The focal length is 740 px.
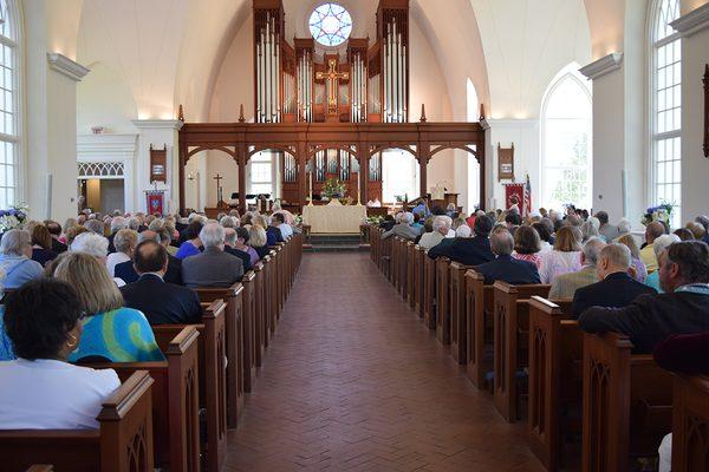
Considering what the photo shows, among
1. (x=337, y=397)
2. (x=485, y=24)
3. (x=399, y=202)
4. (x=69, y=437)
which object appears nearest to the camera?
(x=69, y=437)

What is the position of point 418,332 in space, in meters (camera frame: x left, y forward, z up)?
(-0.70, 8.02, -1.05)

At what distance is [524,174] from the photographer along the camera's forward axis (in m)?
20.3

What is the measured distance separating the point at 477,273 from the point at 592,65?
9158mm

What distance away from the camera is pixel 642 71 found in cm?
1266

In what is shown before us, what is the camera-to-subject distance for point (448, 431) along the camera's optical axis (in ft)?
15.3

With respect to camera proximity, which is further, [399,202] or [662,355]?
[399,202]

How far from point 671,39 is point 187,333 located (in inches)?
431

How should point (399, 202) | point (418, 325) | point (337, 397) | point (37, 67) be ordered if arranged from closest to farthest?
point (337, 397), point (418, 325), point (37, 67), point (399, 202)

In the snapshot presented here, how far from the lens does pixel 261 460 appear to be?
4168 millimetres

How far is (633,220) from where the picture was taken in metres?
12.9

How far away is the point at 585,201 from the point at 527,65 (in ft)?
14.2

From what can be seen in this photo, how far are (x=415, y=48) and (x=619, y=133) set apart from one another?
14.9 metres

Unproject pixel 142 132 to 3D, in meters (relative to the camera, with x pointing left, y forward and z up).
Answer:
(5.72, 19.83, 2.79)

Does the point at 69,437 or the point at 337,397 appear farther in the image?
the point at 337,397

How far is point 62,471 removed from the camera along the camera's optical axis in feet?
7.36

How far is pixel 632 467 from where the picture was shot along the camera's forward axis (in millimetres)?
3949

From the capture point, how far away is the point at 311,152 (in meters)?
21.0

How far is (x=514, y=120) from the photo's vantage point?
65.6ft

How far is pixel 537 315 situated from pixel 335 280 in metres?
8.68

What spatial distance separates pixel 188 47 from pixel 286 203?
5.43 m

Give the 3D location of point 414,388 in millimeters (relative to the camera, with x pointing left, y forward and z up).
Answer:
(-462, 5703, -1186)

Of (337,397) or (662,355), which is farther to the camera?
(337,397)
